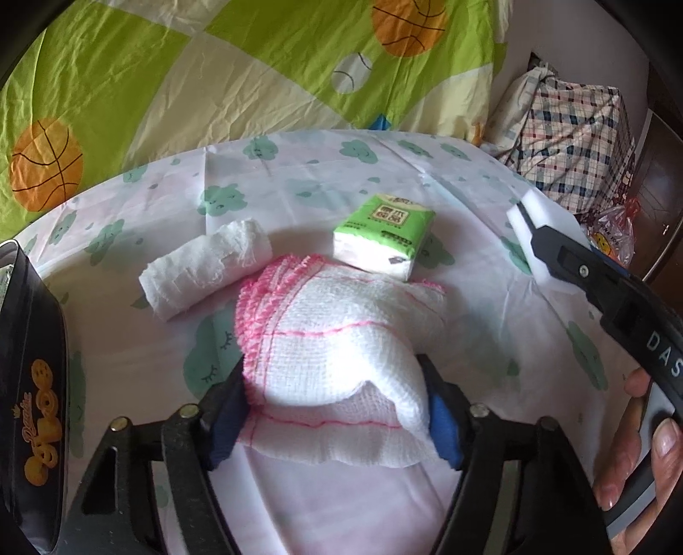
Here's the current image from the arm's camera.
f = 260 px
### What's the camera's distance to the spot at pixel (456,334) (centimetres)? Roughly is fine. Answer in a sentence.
The distance between the lens and the spot at pixel (456,334) is 14 centimetres.

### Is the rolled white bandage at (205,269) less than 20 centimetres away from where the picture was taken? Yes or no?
Yes.

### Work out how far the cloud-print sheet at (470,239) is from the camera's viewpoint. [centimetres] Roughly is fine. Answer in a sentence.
The range from the camera to the cloud-print sheet at (470,239) is 20 centimetres.

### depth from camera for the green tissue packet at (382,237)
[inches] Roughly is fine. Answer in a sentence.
In camera coordinates, the green tissue packet at (382,237) has a depth of 6 inches.

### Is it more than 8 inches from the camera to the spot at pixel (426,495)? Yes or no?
No.

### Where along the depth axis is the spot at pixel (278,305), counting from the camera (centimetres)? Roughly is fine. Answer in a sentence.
The z-distance from the camera to the spot at pixel (278,305) is 12 centimetres.

